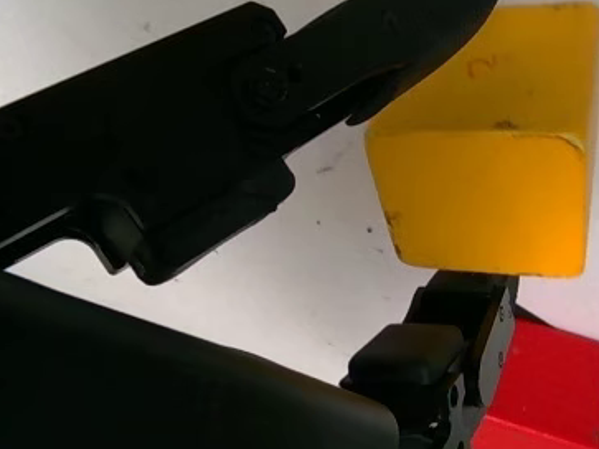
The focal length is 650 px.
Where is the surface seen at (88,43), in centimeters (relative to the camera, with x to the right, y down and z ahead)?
(-7.0, -6.0, 22.1)

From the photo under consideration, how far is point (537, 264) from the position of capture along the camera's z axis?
0.145 meters

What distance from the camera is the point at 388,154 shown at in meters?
0.141

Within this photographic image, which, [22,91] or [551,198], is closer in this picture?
[551,198]

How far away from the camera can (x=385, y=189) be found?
0.486ft

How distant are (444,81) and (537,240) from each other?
0.133ft

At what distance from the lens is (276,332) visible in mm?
335

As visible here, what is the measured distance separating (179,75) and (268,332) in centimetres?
26.3

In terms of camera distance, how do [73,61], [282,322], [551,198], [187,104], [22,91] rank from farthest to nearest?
[282,322] → [22,91] → [73,61] → [551,198] → [187,104]

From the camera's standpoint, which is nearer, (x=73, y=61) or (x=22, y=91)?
(x=73, y=61)

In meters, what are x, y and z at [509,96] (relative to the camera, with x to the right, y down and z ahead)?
(0.044, -0.027, 0.133)

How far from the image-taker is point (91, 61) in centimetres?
22.8

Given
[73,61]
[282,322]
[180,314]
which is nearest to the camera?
[73,61]

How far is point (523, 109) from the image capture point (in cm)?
12.9

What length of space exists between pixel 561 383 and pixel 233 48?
0.651 ft

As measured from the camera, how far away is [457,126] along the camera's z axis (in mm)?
132

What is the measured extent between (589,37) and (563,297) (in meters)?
0.122

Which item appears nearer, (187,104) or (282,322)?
(187,104)

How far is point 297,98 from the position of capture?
9.2 centimetres

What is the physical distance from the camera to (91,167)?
0.080 metres

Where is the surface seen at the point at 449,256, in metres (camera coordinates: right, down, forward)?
(0.035, 0.008, 0.151)

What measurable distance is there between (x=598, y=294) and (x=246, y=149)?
0.184m
